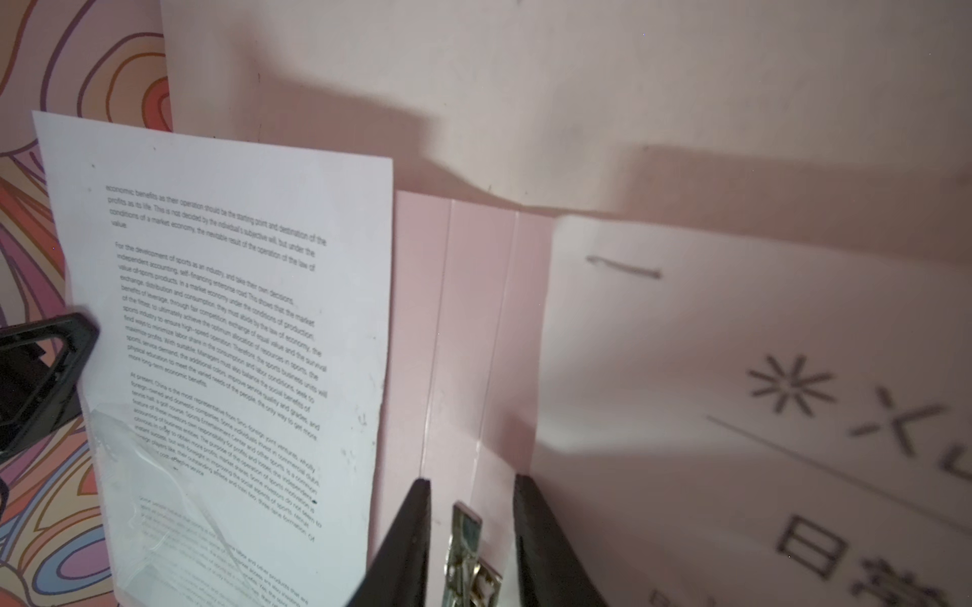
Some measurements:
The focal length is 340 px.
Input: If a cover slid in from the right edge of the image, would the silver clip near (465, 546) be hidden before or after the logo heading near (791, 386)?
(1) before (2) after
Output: (2) after
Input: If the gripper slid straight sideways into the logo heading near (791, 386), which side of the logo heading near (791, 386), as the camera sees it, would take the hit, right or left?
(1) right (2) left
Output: (2) left
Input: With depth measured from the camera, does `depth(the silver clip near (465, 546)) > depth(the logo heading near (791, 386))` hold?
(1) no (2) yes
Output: (2) yes
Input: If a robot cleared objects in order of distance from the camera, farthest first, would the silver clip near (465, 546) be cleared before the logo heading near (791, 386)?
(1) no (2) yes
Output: (2) yes
